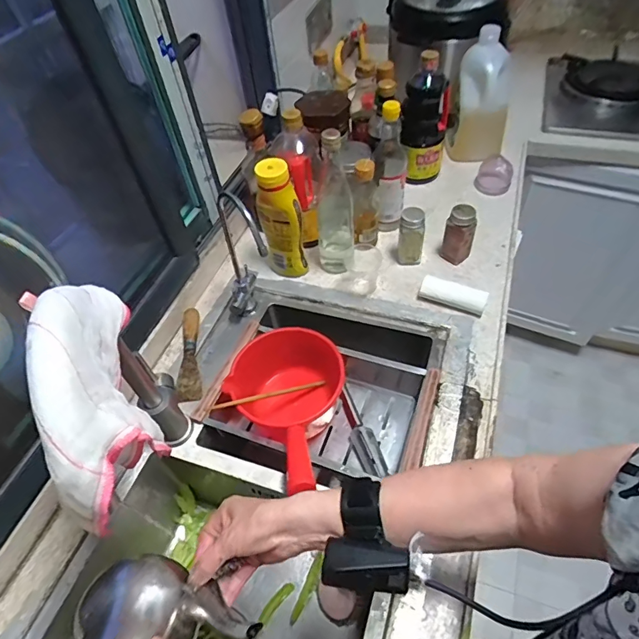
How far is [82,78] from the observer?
0.55m

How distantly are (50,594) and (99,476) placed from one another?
36.5 centimetres

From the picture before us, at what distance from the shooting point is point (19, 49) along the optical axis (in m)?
0.78

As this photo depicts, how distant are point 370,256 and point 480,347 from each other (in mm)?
255

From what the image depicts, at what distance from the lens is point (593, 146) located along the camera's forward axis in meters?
1.18

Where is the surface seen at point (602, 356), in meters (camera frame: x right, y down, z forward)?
(1.082, 0.141, 1.703)

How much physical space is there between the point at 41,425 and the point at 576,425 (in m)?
1.69

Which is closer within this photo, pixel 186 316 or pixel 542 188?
pixel 186 316

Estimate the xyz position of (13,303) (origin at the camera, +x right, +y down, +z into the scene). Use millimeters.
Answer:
(-497, -27, 723)

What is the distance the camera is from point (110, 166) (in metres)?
0.63

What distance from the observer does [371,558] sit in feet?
1.19

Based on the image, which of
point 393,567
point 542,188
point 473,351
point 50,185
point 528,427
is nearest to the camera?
point 393,567

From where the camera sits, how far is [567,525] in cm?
32.7

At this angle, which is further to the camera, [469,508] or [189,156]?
[189,156]

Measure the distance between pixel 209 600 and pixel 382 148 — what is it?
31.14 inches

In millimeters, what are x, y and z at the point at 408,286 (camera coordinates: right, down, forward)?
(169, -63, 845)

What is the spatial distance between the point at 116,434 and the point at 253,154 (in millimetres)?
654

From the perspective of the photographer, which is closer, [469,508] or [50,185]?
[469,508]

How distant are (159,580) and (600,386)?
171.0 cm

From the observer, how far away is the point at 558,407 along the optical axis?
1578 mm

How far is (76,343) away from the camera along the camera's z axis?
0.36m

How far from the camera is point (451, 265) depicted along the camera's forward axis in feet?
2.91

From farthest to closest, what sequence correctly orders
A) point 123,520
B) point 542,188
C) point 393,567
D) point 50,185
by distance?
1. point 542,188
2. point 50,185
3. point 123,520
4. point 393,567
